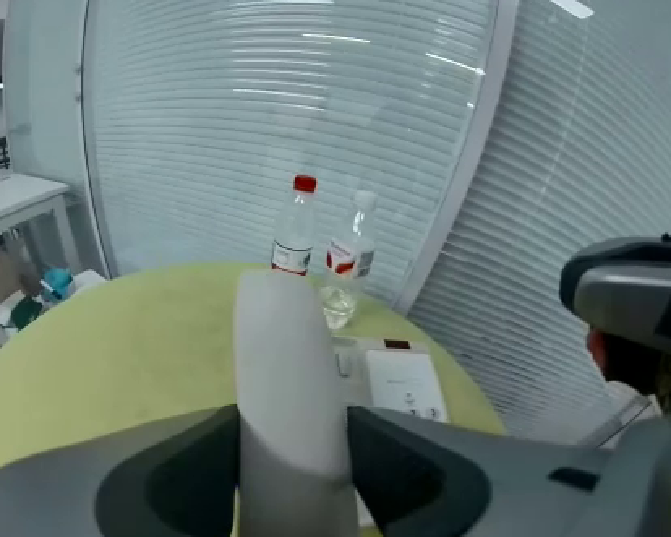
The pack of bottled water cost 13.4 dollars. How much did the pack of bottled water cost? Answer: The pack of bottled water cost 13.4 dollars.
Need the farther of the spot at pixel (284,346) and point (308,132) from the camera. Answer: point (308,132)
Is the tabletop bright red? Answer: No, it's yellow-green.
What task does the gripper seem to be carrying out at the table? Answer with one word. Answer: Grasping
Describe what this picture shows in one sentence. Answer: A gripper reaches over a round yellow-green table holding two clear plastic bottles and a white boxy item, with glass panels and white blinds behind it.
